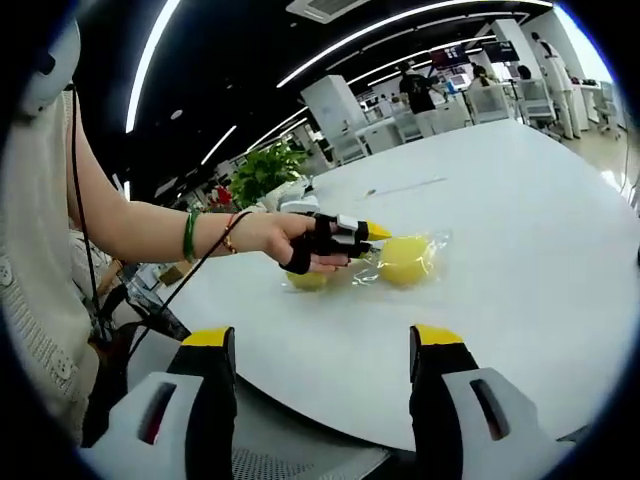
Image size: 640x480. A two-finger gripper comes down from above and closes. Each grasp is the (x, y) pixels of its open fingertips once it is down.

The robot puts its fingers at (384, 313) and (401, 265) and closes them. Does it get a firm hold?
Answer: No

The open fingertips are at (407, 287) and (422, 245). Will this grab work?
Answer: Yes

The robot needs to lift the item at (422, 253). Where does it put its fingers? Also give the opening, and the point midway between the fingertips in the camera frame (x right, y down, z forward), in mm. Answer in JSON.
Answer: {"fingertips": [[378, 276], [434, 268]], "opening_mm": 90, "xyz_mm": [124, 54, 290]}

